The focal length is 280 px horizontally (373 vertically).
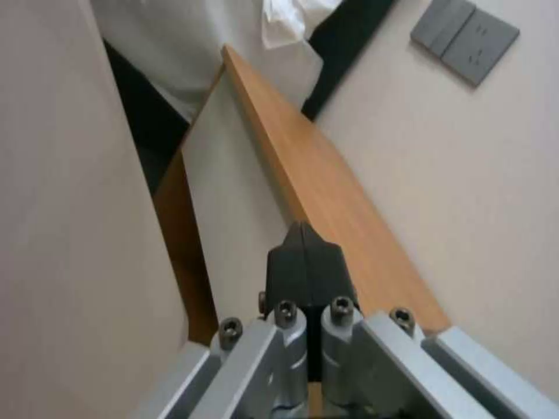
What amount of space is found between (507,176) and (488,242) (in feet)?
0.28

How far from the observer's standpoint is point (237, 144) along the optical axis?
390mm

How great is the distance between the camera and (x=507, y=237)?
0.43 m

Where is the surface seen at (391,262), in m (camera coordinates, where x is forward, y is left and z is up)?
(0.413, -0.164, -0.057)

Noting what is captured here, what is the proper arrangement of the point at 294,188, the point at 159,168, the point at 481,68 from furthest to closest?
the point at 159,168 → the point at 481,68 → the point at 294,188

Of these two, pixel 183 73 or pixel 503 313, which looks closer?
pixel 503 313

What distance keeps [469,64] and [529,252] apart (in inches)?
10.59

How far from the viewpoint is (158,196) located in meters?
0.56

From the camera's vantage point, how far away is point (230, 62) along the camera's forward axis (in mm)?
417

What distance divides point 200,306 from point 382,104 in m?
0.53

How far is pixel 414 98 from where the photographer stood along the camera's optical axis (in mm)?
578

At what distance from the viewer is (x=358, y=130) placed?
2.170ft

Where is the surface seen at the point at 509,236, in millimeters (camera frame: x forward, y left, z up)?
(427, -351, -30)

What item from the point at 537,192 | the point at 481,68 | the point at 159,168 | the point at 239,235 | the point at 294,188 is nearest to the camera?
the point at 294,188

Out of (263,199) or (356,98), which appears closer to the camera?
(263,199)

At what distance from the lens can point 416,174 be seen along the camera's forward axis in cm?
54.7

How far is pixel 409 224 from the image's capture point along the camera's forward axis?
53.8 cm

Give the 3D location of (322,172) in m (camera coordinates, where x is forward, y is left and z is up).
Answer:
(0.423, -0.063, 0.043)

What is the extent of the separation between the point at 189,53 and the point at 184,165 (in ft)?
0.50

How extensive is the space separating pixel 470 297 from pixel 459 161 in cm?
17.7

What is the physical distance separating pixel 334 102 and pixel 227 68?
1.246ft

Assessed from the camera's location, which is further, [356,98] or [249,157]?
[356,98]

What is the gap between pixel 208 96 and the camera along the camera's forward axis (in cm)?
49.1
